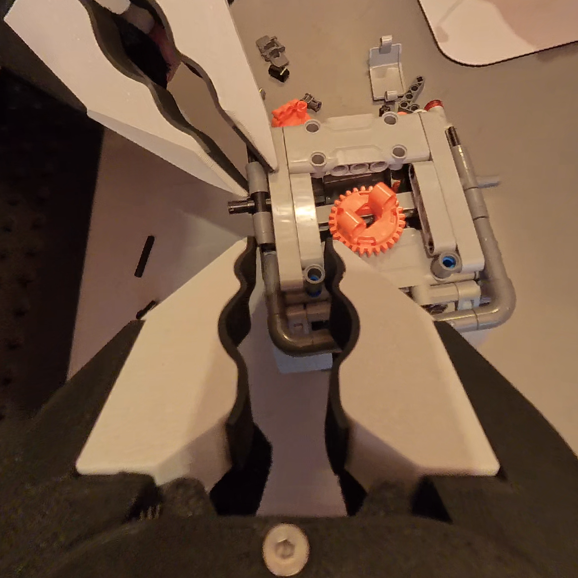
Seen from the camera, the spot at (291, 204) lies at a depth of 6 inches.
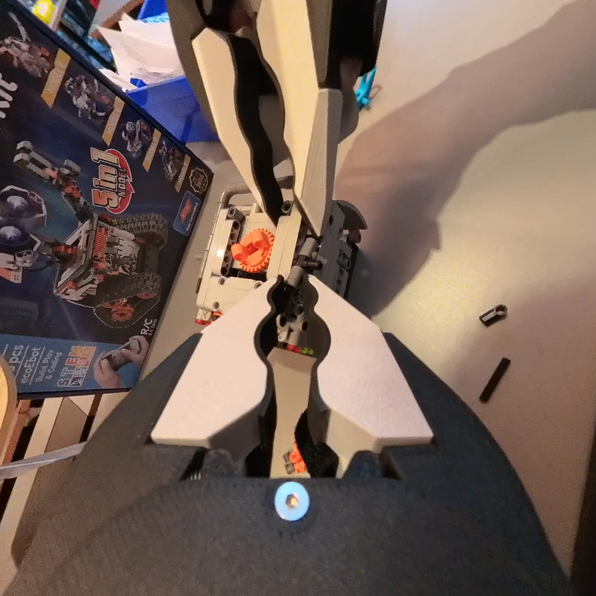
Seen from the camera, the spot at (292, 341) lies at a depth of 6 inches.
